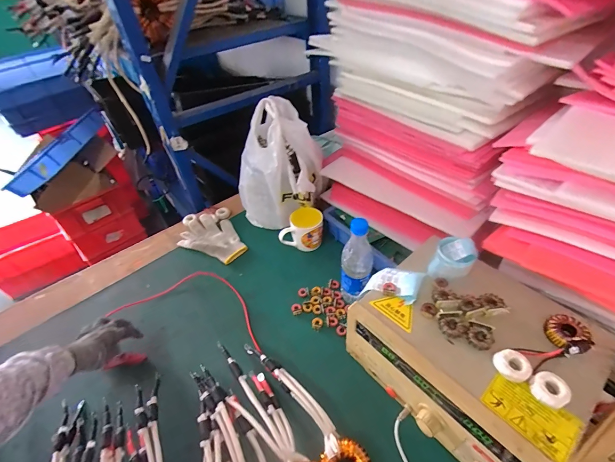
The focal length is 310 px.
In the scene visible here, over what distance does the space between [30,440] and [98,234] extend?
1061 mm

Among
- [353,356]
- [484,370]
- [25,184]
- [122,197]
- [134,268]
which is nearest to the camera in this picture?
[484,370]

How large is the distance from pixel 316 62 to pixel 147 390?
3.504 ft

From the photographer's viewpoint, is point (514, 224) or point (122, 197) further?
point (122, 197)

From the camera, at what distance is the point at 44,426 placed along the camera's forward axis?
1.850ft

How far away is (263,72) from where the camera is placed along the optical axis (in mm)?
1727

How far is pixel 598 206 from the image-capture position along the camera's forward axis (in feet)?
1.33

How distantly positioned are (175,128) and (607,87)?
905 millimetres

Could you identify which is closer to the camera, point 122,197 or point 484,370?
point 484,370

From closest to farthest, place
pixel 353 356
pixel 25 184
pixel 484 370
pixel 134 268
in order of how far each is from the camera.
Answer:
pixel 484 370 → pixel 353 356 → pixel 134 268 → pixel 25 184

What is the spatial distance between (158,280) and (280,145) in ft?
1.53

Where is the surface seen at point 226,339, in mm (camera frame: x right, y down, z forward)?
(-171, 228, 652)

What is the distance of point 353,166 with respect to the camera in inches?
31.49

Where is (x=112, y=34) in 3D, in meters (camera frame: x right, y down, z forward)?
(-0.537, -0.538, 0.847)

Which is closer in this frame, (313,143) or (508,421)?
(508,421)

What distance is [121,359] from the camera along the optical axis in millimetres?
638

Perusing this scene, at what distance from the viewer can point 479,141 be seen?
22.11 inches

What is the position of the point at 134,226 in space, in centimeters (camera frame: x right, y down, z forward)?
(-84.5, -2.2, 150.2)

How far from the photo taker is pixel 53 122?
1442 mm

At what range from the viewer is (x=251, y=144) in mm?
807

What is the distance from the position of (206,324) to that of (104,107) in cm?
125.7

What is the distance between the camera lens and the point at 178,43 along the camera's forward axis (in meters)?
0.80

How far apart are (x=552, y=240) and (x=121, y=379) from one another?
2.744ft
